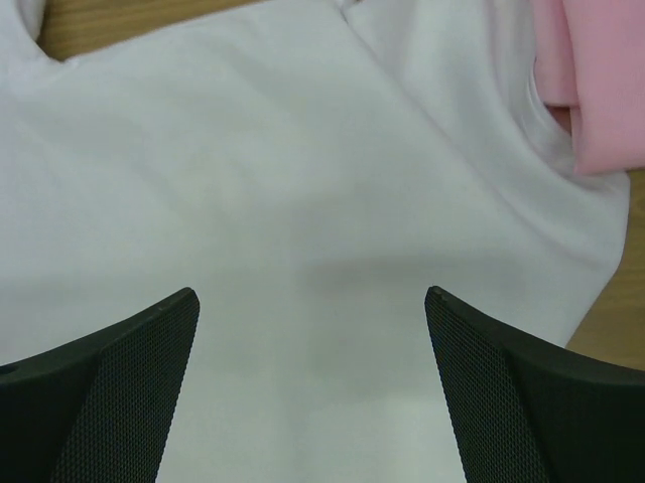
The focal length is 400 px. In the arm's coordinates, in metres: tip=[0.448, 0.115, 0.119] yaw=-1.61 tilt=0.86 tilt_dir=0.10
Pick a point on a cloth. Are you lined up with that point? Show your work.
Cloth: pixel (307, 161)
Spot straight below the gripper: (341, 271)
Error right in the picture: about -0.020 m
Error up in the picture: about 0.068 m
Picture right, in the arm's axes = (cos(yaw), sin(yaw)) = (cos(-1.61), sin(-1.61)) = (-0.039, -0.999)
Picture up, in the arm's axes = (-sin(yaw), cos(yaw)) = (0.999, -0.039)
Move = error right * picture right + error up * picture up = -0.020 * (-0.039, -0.999) + 0.068 * (0.999, -0.039) = (0.069, 0.017) m
New position = tip + move = (0.448, 0.115) + (0.069, 0.017) = (0.517, 0.132) m
Distance to move = sqrt(0.069^2 + 0.017^2) = 0.071 m
Lined up (within 0.02 m)? 0.071 >= 0.02, so no
